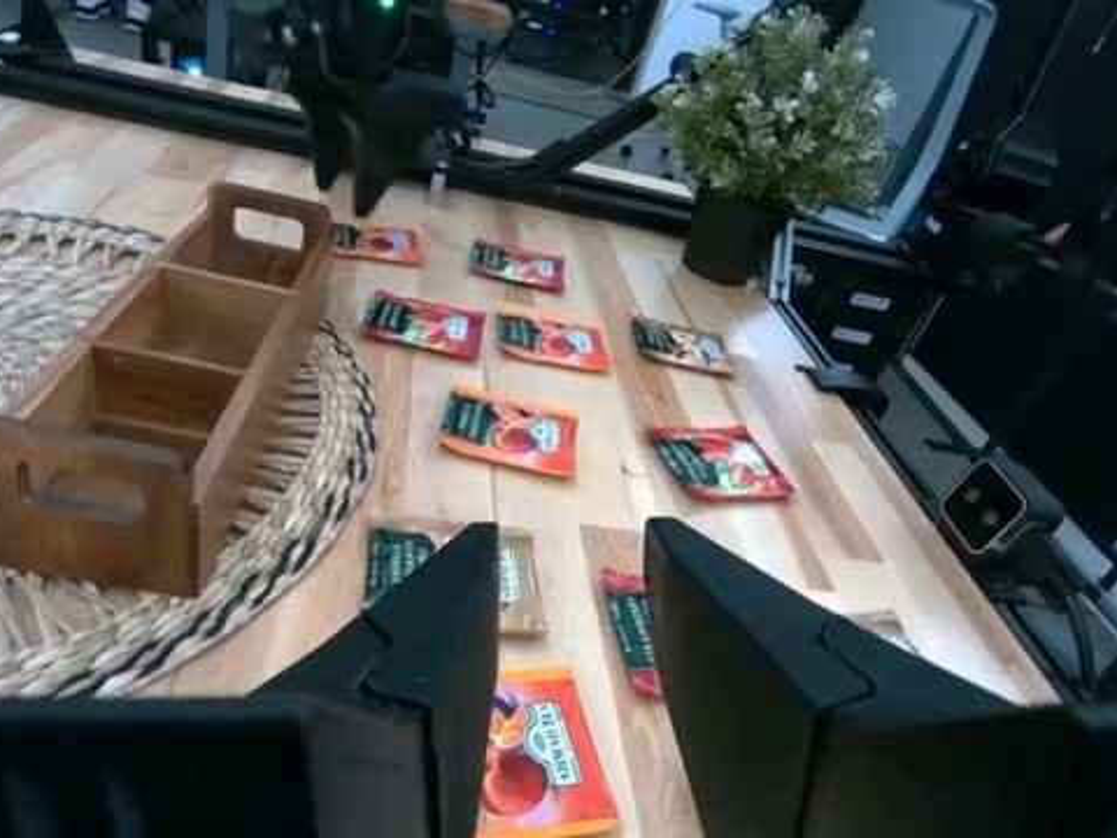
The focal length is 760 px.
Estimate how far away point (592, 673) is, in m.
0.306
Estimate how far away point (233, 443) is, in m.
0.291
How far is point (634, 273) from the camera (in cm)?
65.2
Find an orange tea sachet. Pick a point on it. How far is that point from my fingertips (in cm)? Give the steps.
Where the fingertips would meet: pixel (579, 558), depth ≈ 11.0 cm
Orange tea sachet: pixel (508, 431), depth ≈ 41.9 cm
Ahead = object depth − fingertip depth = 41.9 − 11.0 = 30.9 cm
Right of the fingertips ≈ -1.1 cm
Down from the fingertips ≈ -1.6 cm
Straight-line distance = √(ahead² + right² + down²) = √(30.9² + (-1.1)² + (-1.6)²) = 31.0 cm
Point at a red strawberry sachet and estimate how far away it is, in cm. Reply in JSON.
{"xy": [715, 457], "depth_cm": 44.8}
